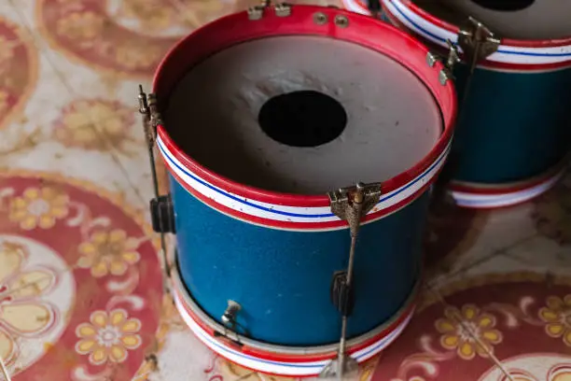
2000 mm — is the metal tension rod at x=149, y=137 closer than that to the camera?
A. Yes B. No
A
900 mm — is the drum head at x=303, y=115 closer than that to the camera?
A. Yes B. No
B
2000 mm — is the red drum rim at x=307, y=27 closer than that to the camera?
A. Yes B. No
A
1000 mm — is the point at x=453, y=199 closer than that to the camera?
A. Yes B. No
B
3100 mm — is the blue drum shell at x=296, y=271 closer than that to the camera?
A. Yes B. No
A
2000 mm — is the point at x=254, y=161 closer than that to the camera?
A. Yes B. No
A
